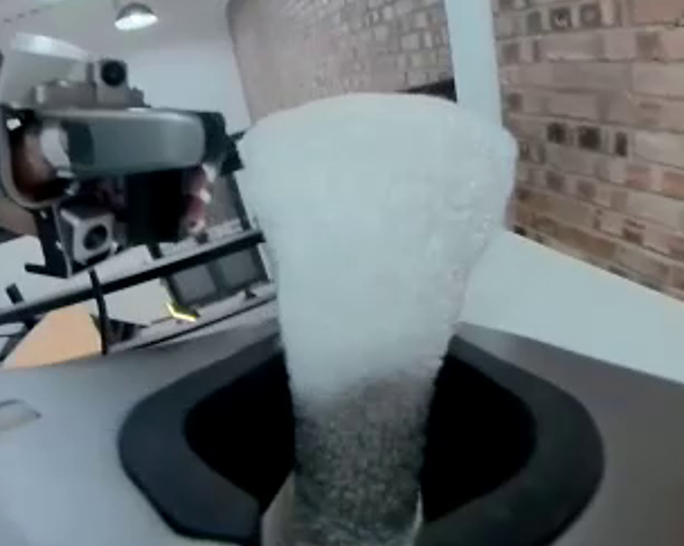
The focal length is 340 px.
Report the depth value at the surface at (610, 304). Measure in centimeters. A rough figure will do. Roughly 34 cm
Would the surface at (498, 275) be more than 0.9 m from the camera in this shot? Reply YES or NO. NO
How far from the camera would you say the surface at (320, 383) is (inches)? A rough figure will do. Roughly 4 in
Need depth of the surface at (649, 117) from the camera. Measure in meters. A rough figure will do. Roughly 0.39 m
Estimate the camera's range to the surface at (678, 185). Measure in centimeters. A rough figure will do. Roughly 40 cm
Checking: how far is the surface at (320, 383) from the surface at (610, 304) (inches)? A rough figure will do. Roughly 16 in
